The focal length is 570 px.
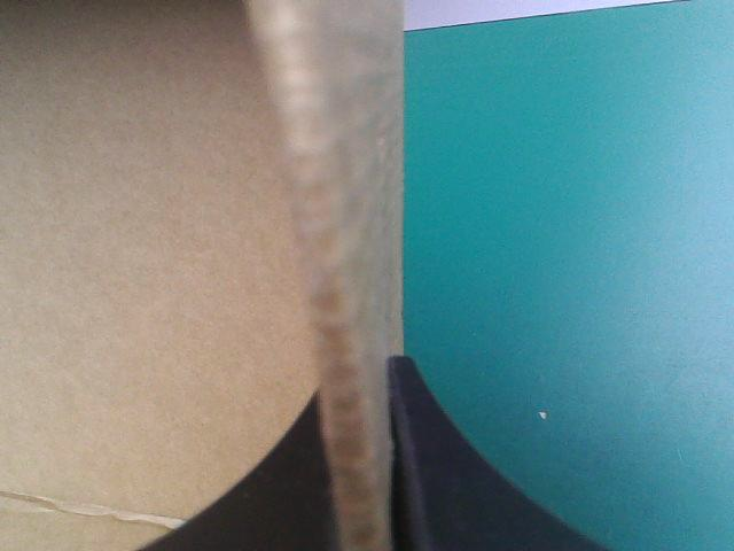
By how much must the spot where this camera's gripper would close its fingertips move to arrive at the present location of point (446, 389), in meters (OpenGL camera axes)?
(0.063, -0.080, -0.328)

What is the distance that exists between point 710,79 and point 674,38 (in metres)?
0.051

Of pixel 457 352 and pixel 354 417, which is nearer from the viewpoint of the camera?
pixel 354 417

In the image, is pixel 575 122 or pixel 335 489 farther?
pixel 575 122

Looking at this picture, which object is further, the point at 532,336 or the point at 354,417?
the point at 532,336

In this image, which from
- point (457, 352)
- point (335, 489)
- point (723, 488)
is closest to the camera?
point (335, 489)

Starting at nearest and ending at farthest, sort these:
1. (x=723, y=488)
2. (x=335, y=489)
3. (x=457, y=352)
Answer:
(x=335, y=489), (x=723, y=488), (x=457, y=352)

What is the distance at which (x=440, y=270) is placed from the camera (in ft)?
1.624

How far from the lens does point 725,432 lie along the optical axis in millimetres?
342

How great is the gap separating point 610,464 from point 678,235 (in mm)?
162

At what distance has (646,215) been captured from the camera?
417 millimetres

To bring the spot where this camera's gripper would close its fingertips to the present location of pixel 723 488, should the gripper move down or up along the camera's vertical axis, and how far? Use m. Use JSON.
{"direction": "down", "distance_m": 0.107}

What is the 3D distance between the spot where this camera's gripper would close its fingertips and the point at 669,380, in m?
0.318

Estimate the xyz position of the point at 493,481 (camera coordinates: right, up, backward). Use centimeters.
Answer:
(1.7, -3.1, -7.5)

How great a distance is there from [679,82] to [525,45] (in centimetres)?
14.4

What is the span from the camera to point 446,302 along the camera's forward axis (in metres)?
0.480

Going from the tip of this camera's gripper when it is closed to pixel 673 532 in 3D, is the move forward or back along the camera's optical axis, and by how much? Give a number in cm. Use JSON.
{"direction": "forward", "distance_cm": 21.4}

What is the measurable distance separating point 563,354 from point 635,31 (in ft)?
0.907

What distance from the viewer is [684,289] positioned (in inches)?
15.12

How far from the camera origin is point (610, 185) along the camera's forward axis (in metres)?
0.439

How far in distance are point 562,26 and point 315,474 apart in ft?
1.740

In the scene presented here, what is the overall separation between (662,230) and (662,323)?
0.068m

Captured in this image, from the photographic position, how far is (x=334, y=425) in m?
0.089

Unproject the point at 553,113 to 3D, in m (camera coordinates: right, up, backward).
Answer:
(0.162, 0.117, -0.491)

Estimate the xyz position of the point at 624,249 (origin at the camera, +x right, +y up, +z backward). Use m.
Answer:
(0.188, -0.001, -0.416)

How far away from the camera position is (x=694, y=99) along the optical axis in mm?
427

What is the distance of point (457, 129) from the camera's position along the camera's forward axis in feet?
1.773
